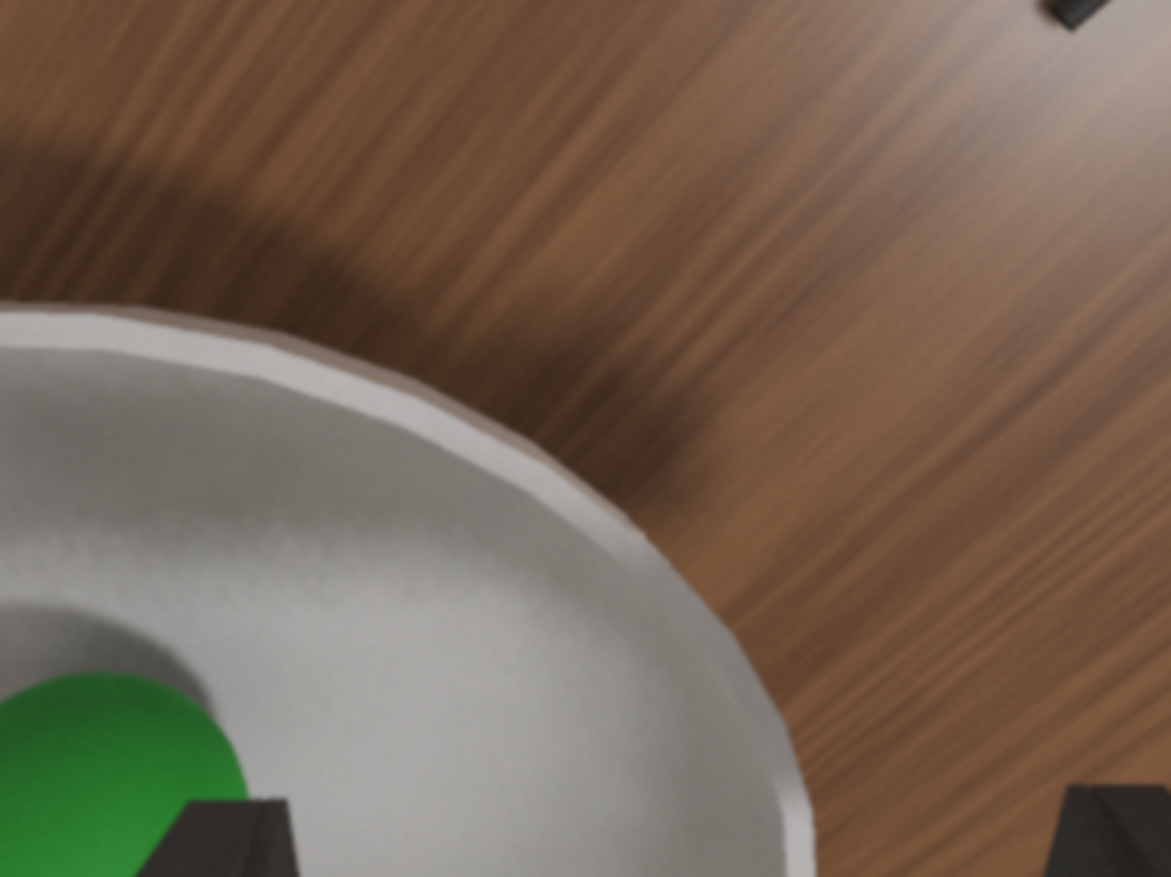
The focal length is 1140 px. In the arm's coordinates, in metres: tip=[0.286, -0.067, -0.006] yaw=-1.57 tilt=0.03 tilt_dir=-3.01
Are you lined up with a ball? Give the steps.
Ball: pixel (54, 819)
Going straight down, the gripper lands at: (646, 608)
Offset right in the picture ≈ -0.067 m
Offset up in the picture ≈ -0.020 m
Picture right, in the arm's axes = (cos(yaw), sin(yaw)) = (cos(-1.57), sin(-1.57)) = (0.001, -1.000)
Picture up, in the arm's axes = (-sin(yaw), cos(yaw)) = (1.000, 0.001)
Move = offset right × picture right + offset up × picture up = -0.067 × (0.001, -1.000) + (-0.020) × (1.000, 0.001) = (-0.020, 0.067) m
New position = tip + move = (0.286, -0.067) + (-0.020, 0.067) = (0.266, 0.000) m
Length of the move = √((-0.020)² + 0.067²) = 0.070 m
Lined up (within 0.02 m)? 0.070 ≥ 0.02, so no
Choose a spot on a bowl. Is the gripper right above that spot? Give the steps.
Bowl: pixel (357, 670)
Going straight down, the gripper lands at: (646, 608)
Offset right in the picture ≈ -0.038 m
Offset up in the picture ≈ -0.027 m
Picture right, in the arm's axes = (cos(yaw), sin(yaw)) = (cos(-1.57), sin(-1.57)) = (0.001, -1.000)
Picture up, in the arm's axes = (-sin(yaw), cos(yaw)) = (1.000, 0.001)
Move = offset right × picture right + offset up × picture up = -0.038 × (0.001, -1.000) + (-0.027) × (1.000, 0.001) = (-0.027, 0.038) m
New position = tip + move = (0.286, -0.067) + (-0.027, 0.038) = (0.259, -0.029) m
Length of the move = √((-0.027)² + 0.038²) = 0.047 m
Lined up (within 0.02 m)? 0.047 ≥ 0.02, so no
